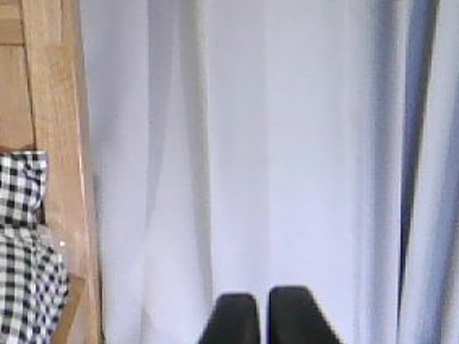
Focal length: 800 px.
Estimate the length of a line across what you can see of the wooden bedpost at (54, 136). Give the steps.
True size ~ 6.7 cm
Endpoints: (36, 138), (87, 134)
Apparent size = sqrt((87 - 36)**2 + (138 - 134)**2) = 51 px
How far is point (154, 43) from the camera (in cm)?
115.1
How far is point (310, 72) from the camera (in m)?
1.145
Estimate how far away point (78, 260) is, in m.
1.116
